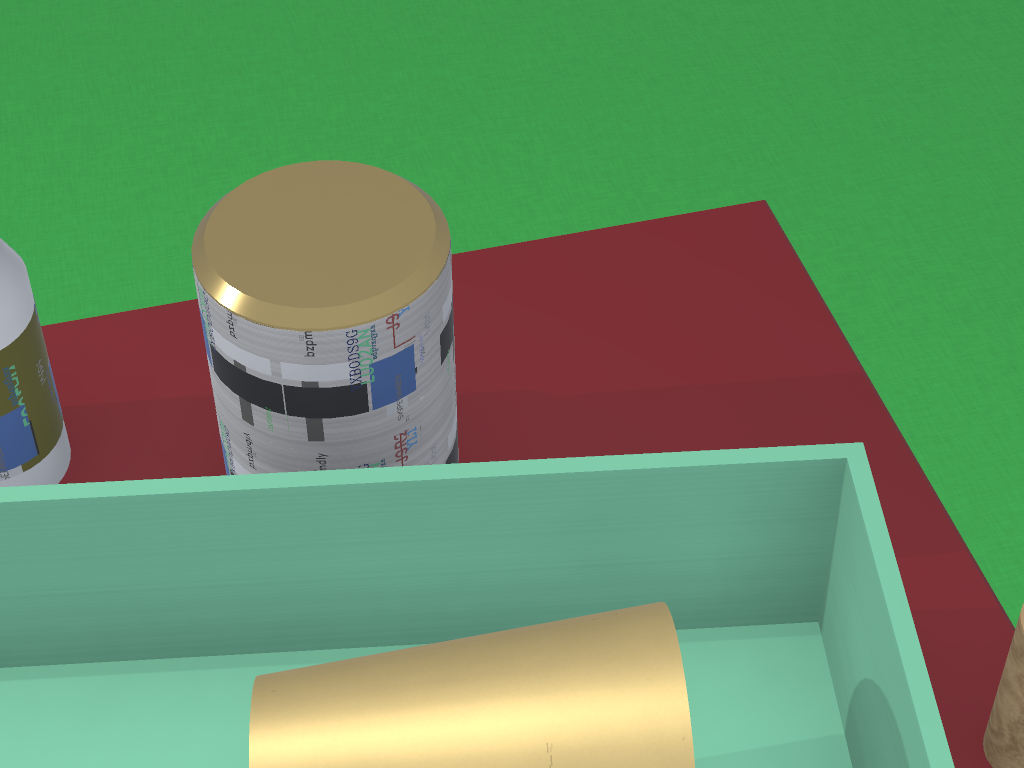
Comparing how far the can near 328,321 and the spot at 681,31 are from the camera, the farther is the spot at 681,31.
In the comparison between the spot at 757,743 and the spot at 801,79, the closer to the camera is the spot at 757,743.
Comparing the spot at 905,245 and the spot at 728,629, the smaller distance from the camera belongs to the spot at 728,629.
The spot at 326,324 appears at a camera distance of 50.7 centimetres.
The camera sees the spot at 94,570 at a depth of 52.6 centimetres.
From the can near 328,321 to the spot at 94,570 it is 9.9 centimetres.
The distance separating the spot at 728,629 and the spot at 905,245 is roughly 163.3 centimetres.
